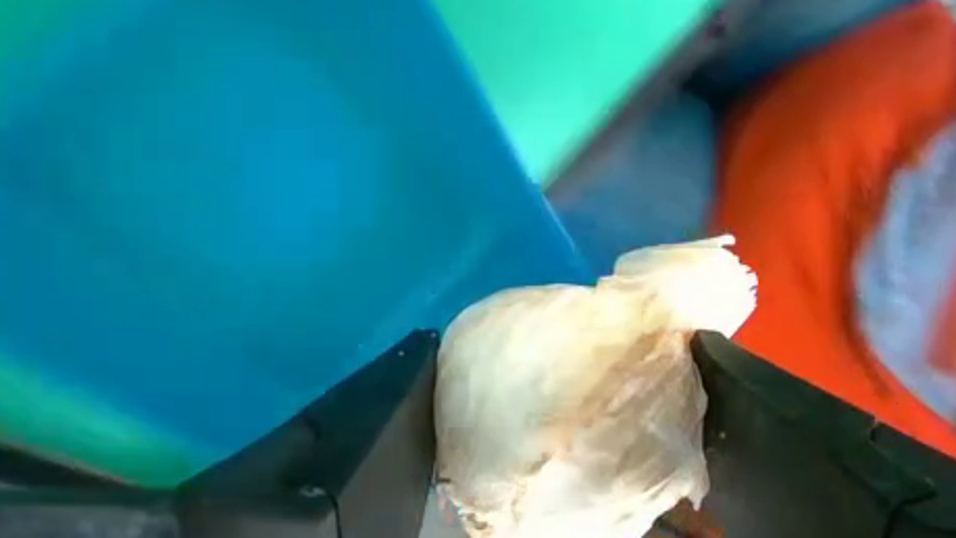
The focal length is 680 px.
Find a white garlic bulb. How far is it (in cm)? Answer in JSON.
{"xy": [569, 424], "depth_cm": 9.0}
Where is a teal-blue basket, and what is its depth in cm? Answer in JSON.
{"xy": [186, 174], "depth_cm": 22.8}
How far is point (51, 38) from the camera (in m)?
0.190
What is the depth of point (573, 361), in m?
0.093
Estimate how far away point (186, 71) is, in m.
0.213
